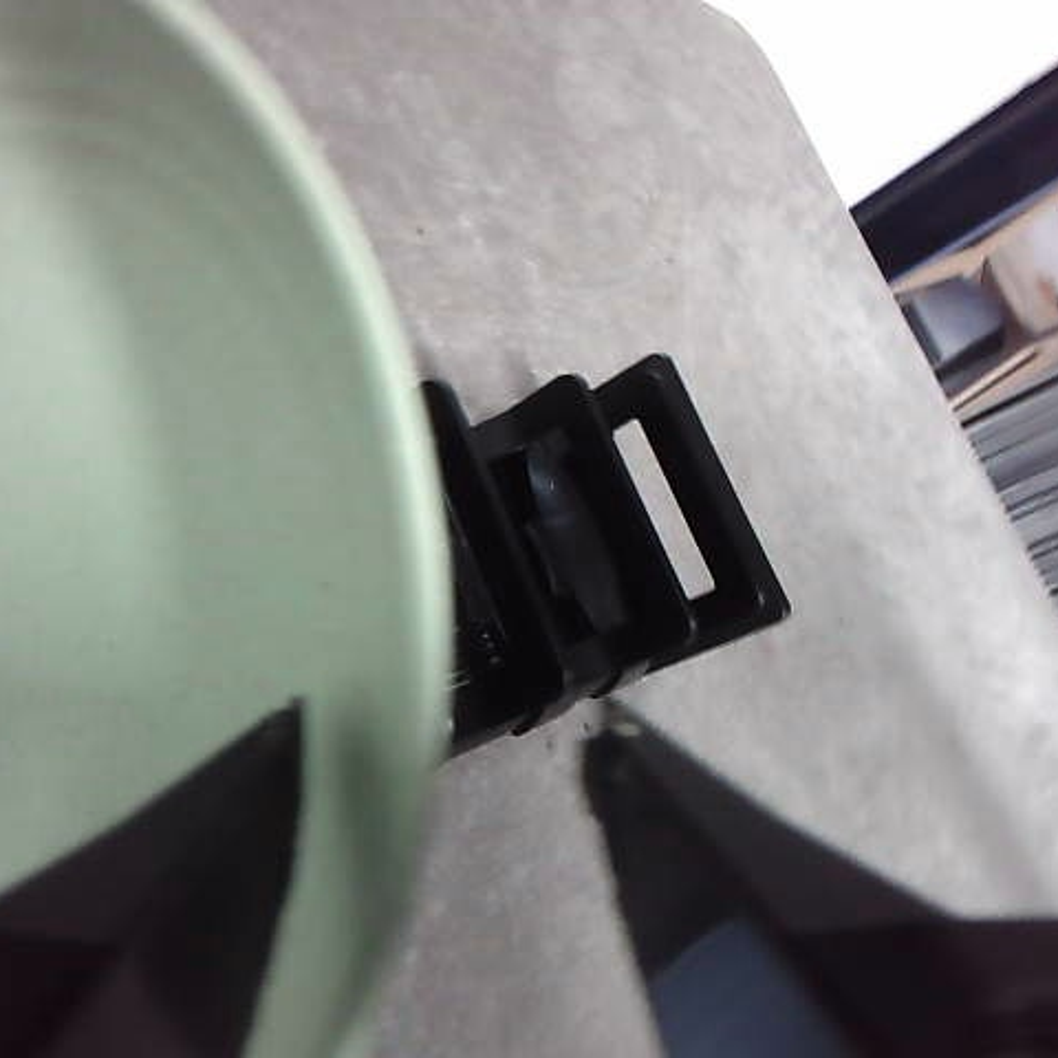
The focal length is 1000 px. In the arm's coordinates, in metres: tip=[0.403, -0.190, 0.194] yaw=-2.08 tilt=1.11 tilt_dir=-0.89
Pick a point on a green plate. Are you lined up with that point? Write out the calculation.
Green plate: pixel (16, 486)
Going straight down, the gripper lands at: (9, 1008)
Error right in the image ≈ -0.050 m
Error up in the image ≈ 0.060 m
Image right, in the arm's axes = (cos(yaw), sin(yaw)) = (cos(-2.08), sin(-2.08)) = (-0.487, -0.873)
Image up, in the arm's axes = (-sin(yaw), cos(yaw)) = (0.873, -0.487)
Move = error right × image right + error up × image up = -0.050 × (-0.487, -0.873) + 0.060 × (0.873, -0.487) = (0.077, 0.014) m
Target = tip + move = (0.403, -0.190) + (0.077, 0.014) = (0.480, -0.176) m
Length of the move = √(0.077² + 0.014²) = 0.078 m
Lined up (within 0.02 m)? 0.078 ≥ 0.02, so no
